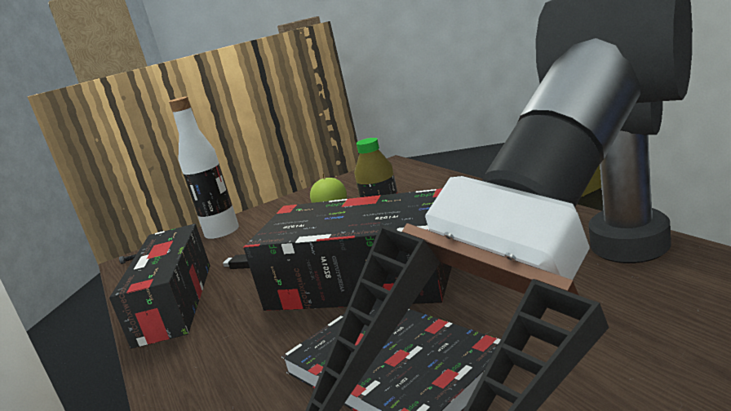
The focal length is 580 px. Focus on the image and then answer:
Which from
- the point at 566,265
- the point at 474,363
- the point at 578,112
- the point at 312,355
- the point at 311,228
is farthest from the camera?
the point at 311,228

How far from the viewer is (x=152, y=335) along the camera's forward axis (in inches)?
26.61

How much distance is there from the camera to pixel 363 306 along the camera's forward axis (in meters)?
0.298

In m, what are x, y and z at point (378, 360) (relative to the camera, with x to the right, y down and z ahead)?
(0.011, 0.139, 0.522)

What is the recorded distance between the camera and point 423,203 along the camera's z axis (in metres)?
0.668

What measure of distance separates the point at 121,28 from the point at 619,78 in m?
2.093

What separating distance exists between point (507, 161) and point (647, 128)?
1.164ft

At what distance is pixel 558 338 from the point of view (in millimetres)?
238

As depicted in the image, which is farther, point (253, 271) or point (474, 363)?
point (253, 271)

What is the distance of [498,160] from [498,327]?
12.42 inches

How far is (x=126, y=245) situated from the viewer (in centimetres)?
117.8

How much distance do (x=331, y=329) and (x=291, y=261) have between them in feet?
0.342

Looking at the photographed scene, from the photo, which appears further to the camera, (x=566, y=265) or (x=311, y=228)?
(x=311, y=228)

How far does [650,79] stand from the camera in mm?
293

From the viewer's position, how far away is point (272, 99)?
1.253 metres

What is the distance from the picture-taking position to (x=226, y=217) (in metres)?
0.964

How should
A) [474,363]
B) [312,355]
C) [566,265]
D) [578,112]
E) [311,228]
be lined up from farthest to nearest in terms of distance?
1. [311,228]
2. [312,355]
3. [474,363]
4. [578,112]
5. [566,265]

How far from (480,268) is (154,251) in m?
0.589

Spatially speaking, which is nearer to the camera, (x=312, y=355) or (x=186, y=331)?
(x=312, y=355)

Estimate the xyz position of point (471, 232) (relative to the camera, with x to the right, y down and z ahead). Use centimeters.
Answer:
(5.0, 1.2, 27.1)

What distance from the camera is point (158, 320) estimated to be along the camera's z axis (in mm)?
671

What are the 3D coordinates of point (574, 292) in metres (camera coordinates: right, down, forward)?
(0.088, 0.037, 0.245)

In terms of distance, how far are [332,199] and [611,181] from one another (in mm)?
449
